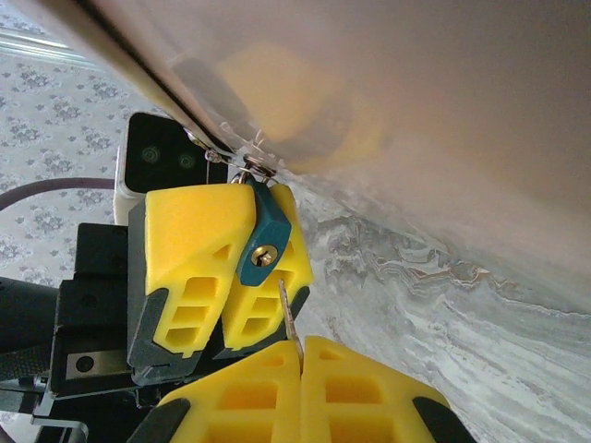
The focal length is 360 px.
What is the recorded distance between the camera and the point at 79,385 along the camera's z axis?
135 millimetres

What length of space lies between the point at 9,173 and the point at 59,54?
0.26 meters

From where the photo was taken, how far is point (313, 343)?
0.09m

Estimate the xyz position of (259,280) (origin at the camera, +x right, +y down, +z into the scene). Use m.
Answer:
(-0.012, 0.018, 0.114)

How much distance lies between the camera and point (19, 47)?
28.07 inches

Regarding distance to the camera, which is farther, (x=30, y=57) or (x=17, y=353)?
(x=30, y=57)

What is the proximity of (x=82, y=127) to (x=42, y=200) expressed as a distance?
0.17m

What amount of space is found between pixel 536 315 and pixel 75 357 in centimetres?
19.9

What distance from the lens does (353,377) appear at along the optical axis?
0.235 feet

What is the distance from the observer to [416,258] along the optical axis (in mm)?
257

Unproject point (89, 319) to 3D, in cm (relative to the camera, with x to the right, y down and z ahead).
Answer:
(-8.1, 3.8, 14.0)

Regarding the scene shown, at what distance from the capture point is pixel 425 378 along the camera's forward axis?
0.787ft

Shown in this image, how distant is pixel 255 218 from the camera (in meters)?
0.11

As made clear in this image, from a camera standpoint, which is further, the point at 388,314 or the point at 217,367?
the point at 388,314

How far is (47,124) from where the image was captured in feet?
2.35

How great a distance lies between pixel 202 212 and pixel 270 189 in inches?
0.88

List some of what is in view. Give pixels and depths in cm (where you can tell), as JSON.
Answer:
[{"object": "pale flat box", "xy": [416, 92]}, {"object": "grey marbled counter", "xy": [443, 305], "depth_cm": 22.7}, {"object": "small blue metal padlock", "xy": [265, 231], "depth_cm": 10.4}, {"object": "thin silver key", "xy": [288, 312]}]

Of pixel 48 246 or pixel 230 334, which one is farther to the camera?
pixel 48 246
